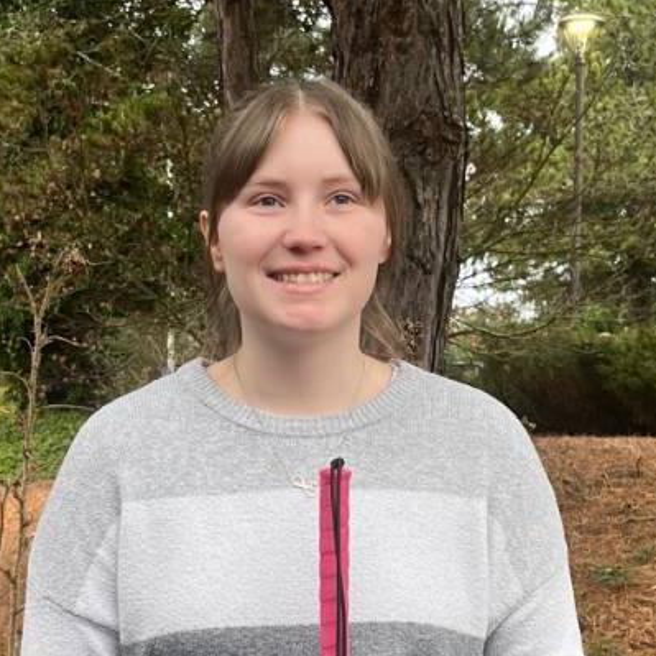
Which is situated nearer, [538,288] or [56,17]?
[56,17]

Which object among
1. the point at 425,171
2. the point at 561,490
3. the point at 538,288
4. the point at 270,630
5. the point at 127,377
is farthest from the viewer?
the point at 538,288

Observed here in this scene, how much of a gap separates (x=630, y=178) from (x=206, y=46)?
4.94m

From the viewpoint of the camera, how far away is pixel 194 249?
886 cm

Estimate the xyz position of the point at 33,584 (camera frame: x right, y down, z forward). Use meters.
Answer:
(-0.33, 0.29, 1.30)

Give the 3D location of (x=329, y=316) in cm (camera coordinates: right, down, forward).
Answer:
(0, -1, 133)

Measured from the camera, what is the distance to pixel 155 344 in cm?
929

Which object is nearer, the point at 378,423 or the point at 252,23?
the point at 378,423

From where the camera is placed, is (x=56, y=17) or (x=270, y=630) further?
(x=56, y=17)

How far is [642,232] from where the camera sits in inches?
381

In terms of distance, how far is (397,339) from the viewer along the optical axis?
1.66 meters

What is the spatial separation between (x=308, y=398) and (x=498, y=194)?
20.9 ft

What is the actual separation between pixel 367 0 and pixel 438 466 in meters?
2.38

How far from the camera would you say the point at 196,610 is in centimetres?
125

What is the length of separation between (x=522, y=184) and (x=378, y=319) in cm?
604

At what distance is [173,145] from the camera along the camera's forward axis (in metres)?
6.83

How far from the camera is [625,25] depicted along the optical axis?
11740mm

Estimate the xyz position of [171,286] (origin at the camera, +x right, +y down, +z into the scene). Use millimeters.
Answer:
(-1095, -288, 8131)

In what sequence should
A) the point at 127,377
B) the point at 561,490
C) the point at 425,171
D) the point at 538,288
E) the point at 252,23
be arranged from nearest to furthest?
the point at 425,171
the point at 252,23
the point at 561,490
the point at 127,377
the point at 538,288

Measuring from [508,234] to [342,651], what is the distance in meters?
6.57

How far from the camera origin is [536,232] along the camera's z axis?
781cm

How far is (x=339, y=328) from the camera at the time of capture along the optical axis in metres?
1.37

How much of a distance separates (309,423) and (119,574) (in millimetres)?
276
